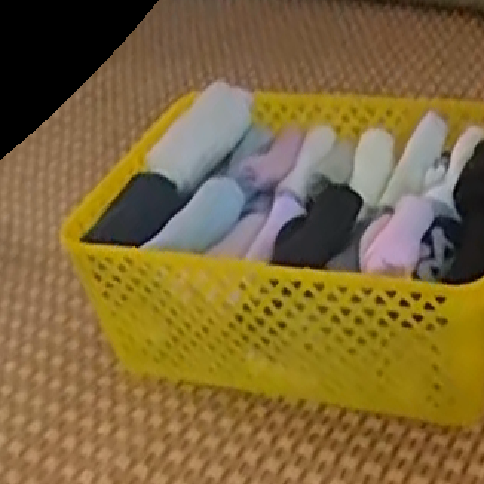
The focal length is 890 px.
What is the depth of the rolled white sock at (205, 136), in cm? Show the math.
Edges: (246, 89), (165, 178)
True size ≈ 8.7 cm
Size in the image = sqrt((246 - 165)^2 + (178 - 89)^2) = 120 px
Depth = focal length * true size / size in the image = 890 * 8.7 / 120 = 64.5 cm
